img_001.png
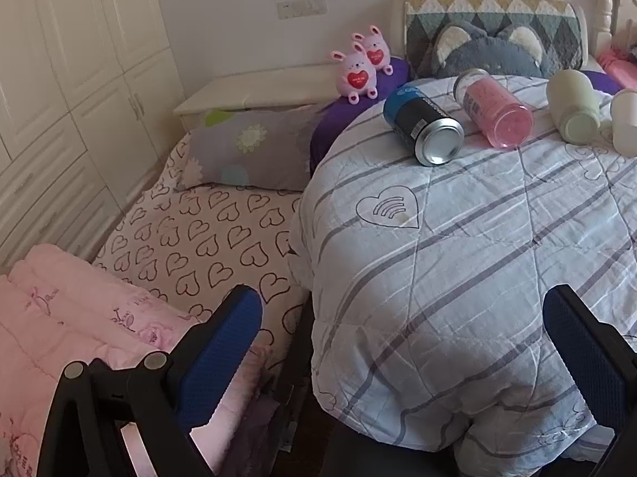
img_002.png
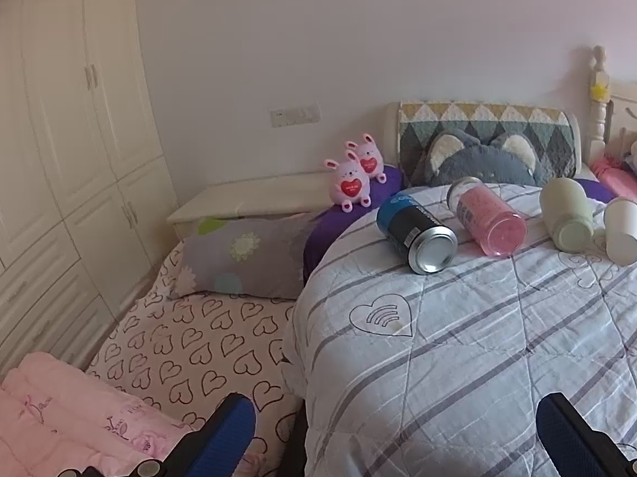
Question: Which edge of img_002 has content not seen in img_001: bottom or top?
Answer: top

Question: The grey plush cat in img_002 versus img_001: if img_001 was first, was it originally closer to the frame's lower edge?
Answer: no

